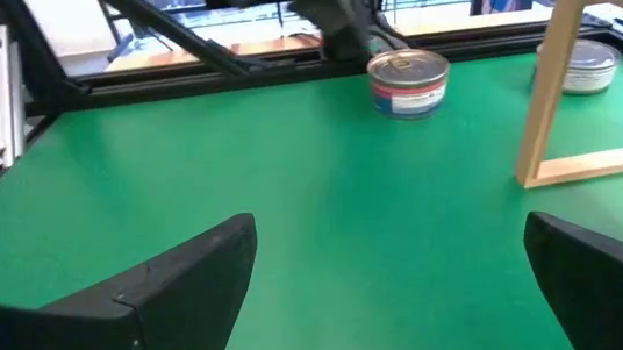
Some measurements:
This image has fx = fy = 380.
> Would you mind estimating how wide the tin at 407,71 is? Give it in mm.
77 mm
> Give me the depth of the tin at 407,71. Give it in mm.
392 mm
